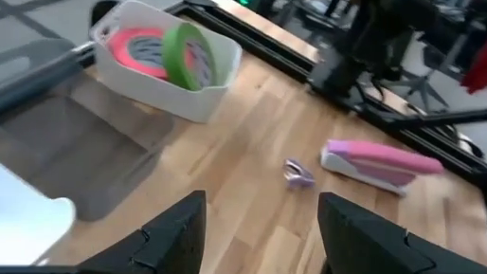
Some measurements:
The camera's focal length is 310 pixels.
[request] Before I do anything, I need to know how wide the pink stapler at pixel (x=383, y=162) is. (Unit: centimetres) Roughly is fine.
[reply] 7
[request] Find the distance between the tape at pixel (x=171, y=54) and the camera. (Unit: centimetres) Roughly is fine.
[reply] 42
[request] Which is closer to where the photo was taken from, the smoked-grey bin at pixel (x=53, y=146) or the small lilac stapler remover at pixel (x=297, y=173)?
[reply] smoked-grey bin
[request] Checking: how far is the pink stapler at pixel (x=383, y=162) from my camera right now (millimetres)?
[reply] 485
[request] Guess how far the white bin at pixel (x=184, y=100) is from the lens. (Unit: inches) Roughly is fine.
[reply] 17
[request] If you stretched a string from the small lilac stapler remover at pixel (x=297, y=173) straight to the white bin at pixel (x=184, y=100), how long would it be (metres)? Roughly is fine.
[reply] 0.20
